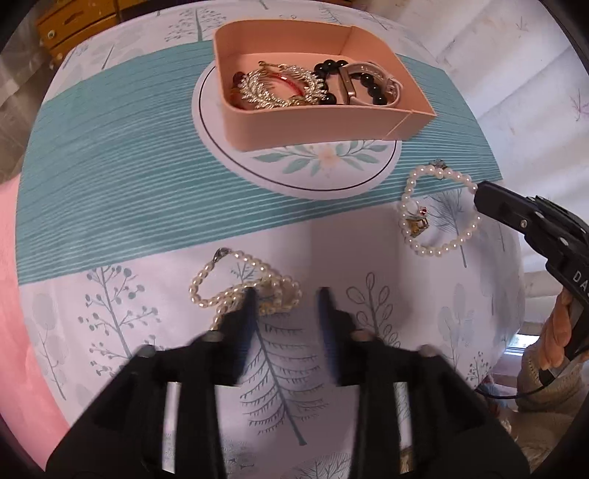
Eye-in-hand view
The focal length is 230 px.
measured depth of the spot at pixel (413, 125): 16.5 cm
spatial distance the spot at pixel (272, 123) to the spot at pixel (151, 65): 17.7 cm
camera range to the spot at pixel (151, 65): 15.9 cm
